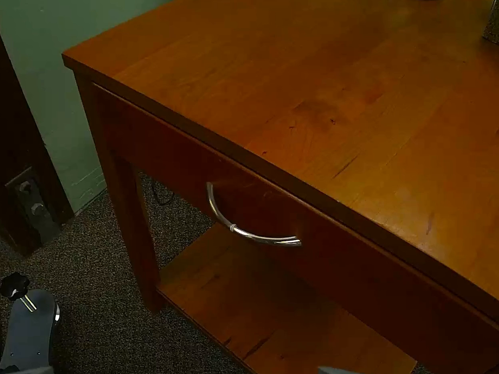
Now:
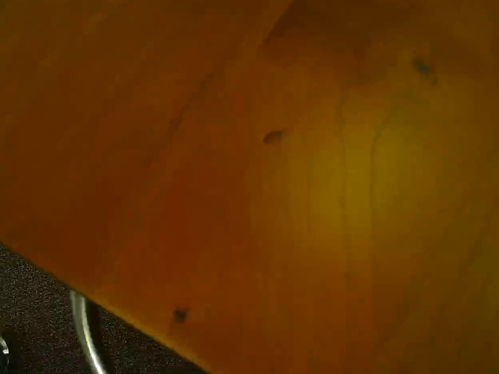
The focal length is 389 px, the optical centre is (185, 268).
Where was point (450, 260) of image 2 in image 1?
[324, 154]
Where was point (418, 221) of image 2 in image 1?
[318, 147]
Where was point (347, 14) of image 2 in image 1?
[315, 108]
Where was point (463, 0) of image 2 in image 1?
[351, 108]
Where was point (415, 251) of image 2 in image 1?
[316, 152]
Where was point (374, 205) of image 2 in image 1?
[309, 144]
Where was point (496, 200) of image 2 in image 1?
[339, 147]
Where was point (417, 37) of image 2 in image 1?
[332, 115]
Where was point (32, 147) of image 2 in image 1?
[228, 120]
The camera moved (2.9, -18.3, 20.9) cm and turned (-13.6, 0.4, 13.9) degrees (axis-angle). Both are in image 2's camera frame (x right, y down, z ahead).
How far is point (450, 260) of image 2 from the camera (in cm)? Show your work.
Match in image 1: (324, 154)
Lens distortion: too large to triangulate
Estimated depth ≈ 6.5 cm
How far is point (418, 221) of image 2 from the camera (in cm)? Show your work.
Match in image 1: (318, 147)
Lens distortion: too large to triangulate
Estimated depth ≈ 6.8 cm
